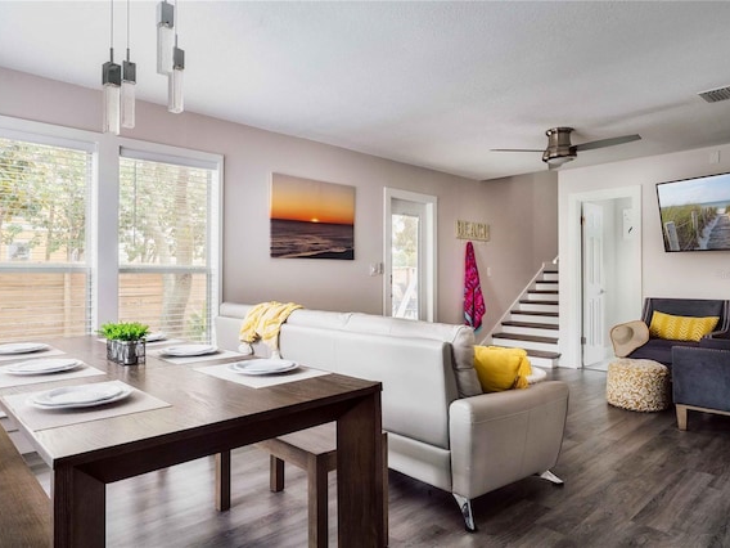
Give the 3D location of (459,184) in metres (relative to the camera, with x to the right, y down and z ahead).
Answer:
(1.19, -1.13, 6.34)

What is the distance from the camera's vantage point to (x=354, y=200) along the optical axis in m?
5.08

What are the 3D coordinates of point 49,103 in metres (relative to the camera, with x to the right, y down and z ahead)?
(-2.08, -1.12, 3.22)

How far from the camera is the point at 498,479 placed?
2215 mm

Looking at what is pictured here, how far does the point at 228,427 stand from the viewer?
1.17 m

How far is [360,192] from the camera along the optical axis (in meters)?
5.16

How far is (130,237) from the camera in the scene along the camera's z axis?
3606 mm

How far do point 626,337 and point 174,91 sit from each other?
4.68 m

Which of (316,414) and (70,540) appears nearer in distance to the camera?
(70,540)

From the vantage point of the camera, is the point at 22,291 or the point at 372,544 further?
the point at 22,291

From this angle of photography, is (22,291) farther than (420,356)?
Yes

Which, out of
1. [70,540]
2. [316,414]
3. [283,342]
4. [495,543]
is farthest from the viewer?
[283,342]

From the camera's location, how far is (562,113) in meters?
3.97

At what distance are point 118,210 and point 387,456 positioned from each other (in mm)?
2610

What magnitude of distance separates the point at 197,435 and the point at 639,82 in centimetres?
355

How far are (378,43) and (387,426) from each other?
2054 millimetres

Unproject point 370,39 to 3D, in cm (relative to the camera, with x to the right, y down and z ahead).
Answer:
(3, -128, 272)

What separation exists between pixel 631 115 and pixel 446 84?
1694 millimetres

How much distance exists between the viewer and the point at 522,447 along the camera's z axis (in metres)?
2.30

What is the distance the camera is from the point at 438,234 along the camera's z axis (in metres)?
5.99

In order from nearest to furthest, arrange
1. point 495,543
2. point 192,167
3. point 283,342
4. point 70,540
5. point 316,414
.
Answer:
point 70,540 < point 316,414 < point 495,543 < point 283,342 < point 192,167

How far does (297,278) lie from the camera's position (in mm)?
4605

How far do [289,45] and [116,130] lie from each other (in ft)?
4.39
